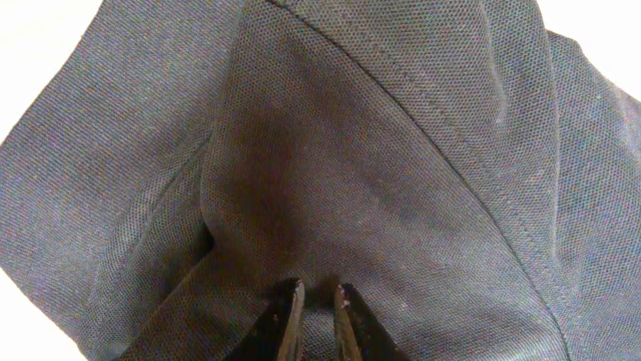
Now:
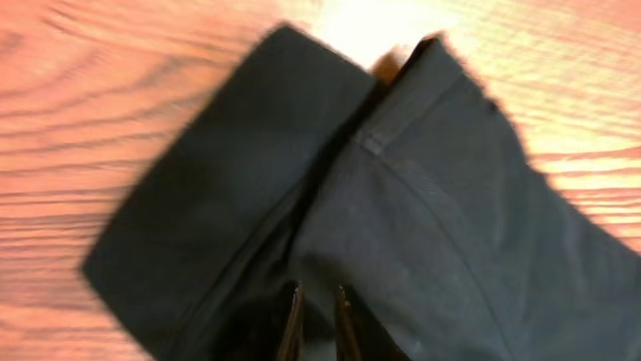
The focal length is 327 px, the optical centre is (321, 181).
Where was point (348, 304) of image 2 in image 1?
on the gripper
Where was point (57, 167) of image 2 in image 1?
out of view
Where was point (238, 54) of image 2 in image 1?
out of view
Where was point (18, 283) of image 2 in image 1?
out of view
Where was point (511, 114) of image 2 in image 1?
out of view
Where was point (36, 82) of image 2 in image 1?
out of view
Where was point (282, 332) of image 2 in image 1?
on the gripper
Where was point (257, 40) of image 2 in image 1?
out of view
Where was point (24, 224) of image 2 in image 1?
out of view
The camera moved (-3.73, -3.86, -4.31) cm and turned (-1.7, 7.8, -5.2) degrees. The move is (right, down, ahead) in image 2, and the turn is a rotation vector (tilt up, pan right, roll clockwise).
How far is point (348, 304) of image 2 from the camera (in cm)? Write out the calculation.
Same point in image 1: it moves with the camera, so can't triangulate
Depth ≈ 7.7 cm
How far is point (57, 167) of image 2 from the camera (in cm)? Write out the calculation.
Same point in image 1: out of view, so can't triangulate
Depth ≈ 14.4 cm
